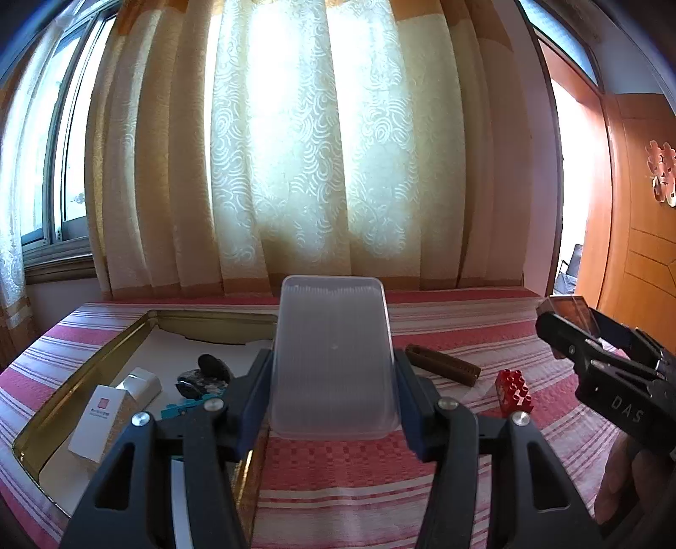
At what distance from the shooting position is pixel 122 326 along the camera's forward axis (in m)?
0.338

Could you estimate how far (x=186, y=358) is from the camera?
0.271m

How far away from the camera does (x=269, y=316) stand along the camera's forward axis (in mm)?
303

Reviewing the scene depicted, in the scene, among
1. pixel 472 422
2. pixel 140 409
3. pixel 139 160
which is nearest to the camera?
pixel 472 422

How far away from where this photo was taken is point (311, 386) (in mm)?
98

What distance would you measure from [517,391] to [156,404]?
36.7 cm

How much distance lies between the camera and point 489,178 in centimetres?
45.3

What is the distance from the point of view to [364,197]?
46.7 centimetres

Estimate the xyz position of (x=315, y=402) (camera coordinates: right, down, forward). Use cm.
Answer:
(-0.6, 4.4, 9.4)

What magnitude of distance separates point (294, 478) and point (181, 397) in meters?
0.139

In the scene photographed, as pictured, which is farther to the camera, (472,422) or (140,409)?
(140,409)

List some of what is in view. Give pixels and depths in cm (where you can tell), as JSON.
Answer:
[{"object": "wooden door", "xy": [633, 237]}, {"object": "brown comb-like bar", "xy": [443, 365], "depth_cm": 26.7}, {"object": "striped red bedspread", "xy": [338, 472], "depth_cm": 15.7}, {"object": "white carton", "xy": [101, 419]}, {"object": "small white box", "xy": [141, 382], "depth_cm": 19.2}, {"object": "frosted clear plastic case", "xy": [334, 355]}]

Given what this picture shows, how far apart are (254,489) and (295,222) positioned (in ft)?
1.373

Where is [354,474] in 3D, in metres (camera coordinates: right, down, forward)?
(0.017, 0.138, 0.155)

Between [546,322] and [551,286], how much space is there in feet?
2.938

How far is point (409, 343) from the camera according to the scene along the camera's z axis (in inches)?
12.25

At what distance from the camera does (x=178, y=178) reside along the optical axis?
0.371 meters

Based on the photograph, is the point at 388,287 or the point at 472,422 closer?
the point at 472,422
